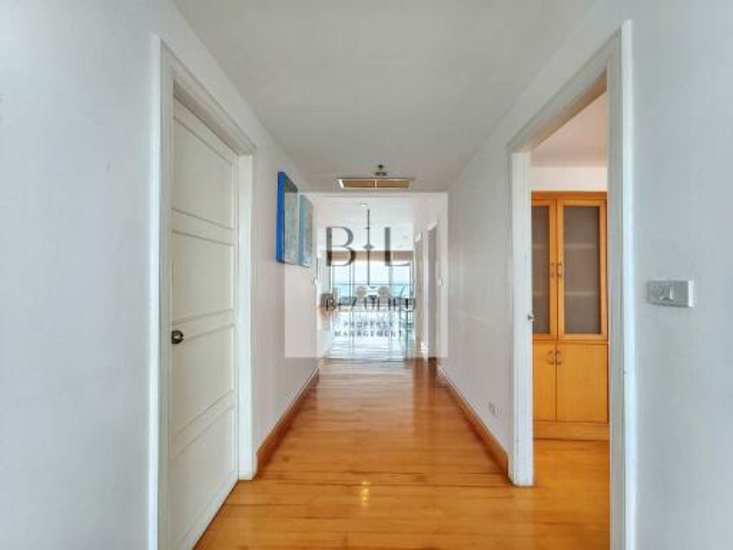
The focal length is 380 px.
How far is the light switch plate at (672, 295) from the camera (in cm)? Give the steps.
Edges: (646, 293), (693, 294)
True size ≈ 13.8 cm
Size in pixels = √((693 − 646)² + (294 − 293)²) = 47 px
Distance from the camera = focal length × true size / size in pixels = 380 × 13.8 / 47 = 111.6 cm
